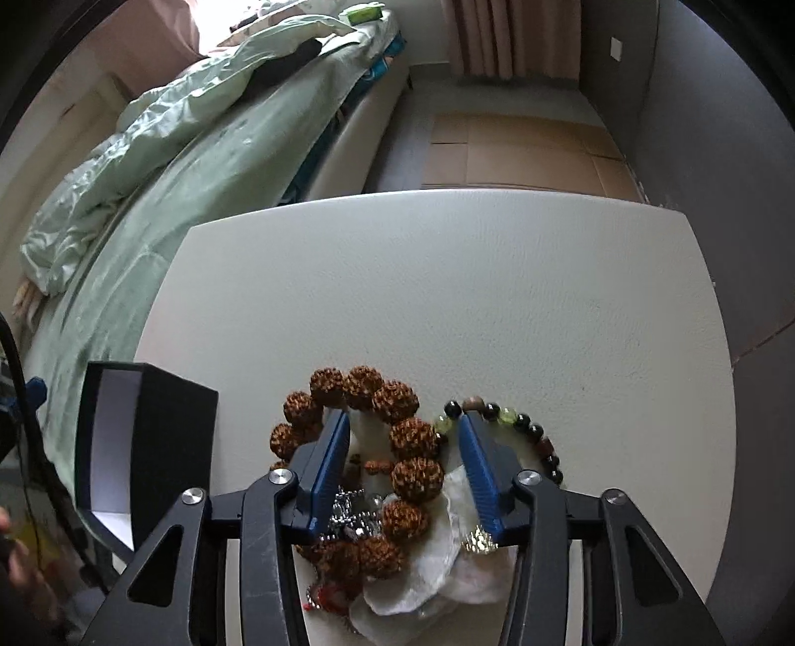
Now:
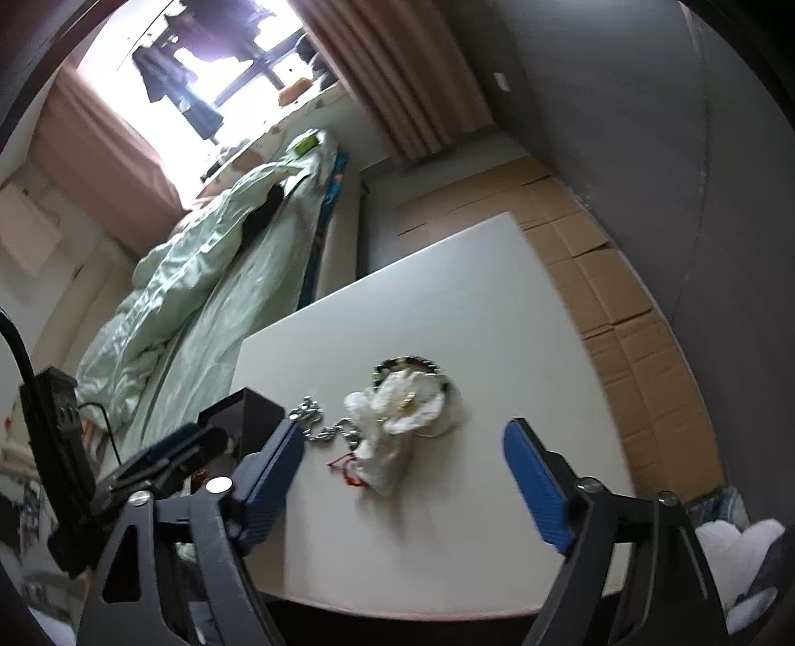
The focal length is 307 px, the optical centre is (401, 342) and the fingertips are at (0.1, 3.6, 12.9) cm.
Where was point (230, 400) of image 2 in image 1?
[128, 365]
